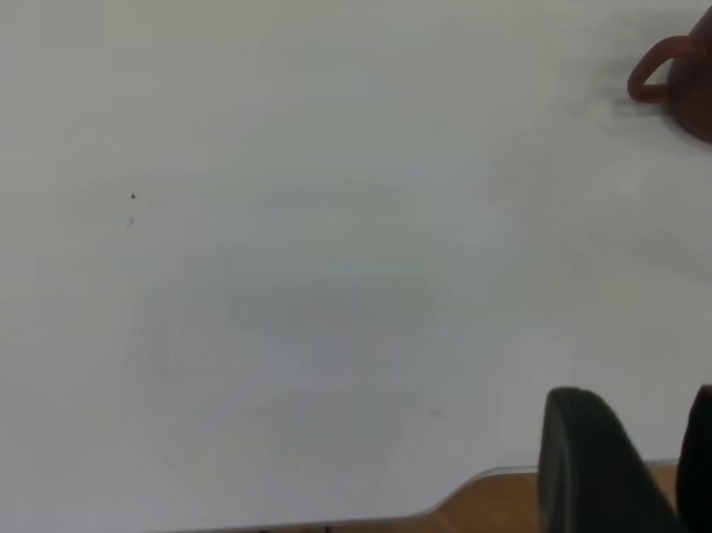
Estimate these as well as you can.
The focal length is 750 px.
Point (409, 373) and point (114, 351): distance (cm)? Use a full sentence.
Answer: The straight-line distance between point (409, 373) and point (114, 351) is 20.0 centimetres.
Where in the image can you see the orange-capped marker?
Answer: I don't see any orange-capped marker in this image.
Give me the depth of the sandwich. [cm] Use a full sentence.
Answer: I can't answer that: there isn't a sandwich in the photo.
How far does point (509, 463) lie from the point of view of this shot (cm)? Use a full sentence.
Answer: In this image, the depth of point (509, 463) is roughly 47.3 centimetres.
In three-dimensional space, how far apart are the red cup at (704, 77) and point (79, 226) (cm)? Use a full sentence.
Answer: The distance separating the red cup at (704, 77) and point (79, 226) is roughly 46.0 centimetres.
